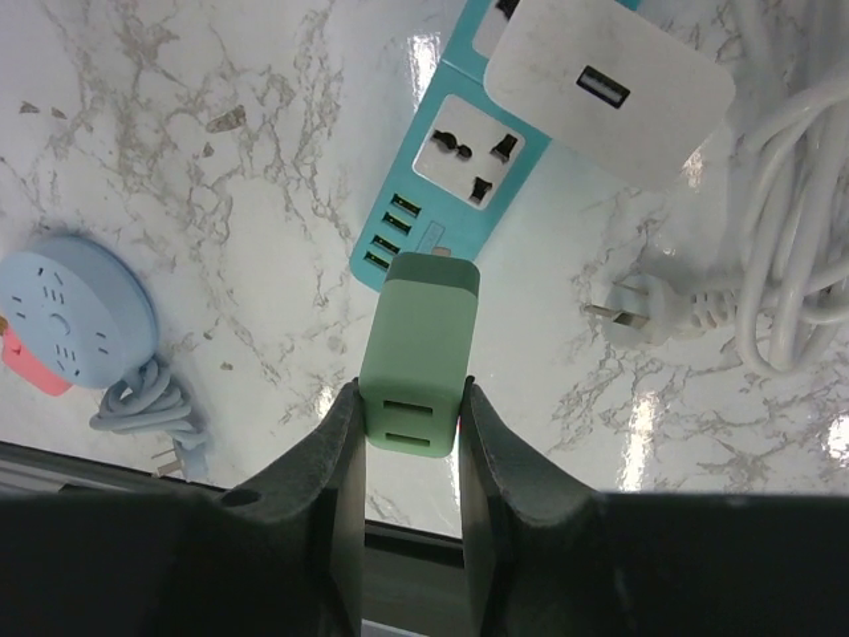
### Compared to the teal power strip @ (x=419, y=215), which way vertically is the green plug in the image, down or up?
down

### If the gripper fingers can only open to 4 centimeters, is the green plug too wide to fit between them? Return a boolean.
false

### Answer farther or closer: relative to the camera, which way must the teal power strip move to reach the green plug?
closer

